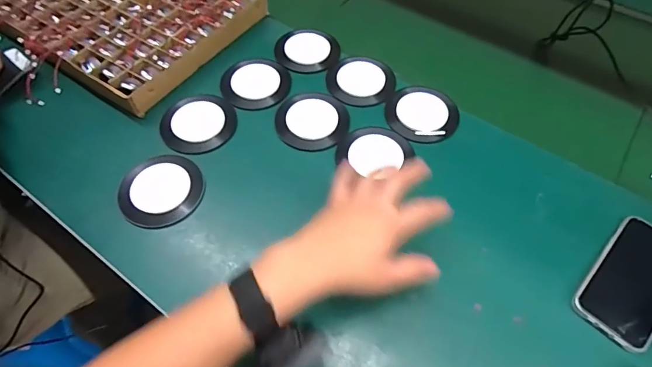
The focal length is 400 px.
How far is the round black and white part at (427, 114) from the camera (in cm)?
55.1
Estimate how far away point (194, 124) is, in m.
0.532
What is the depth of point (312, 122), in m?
0.543
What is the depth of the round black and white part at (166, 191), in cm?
49.0
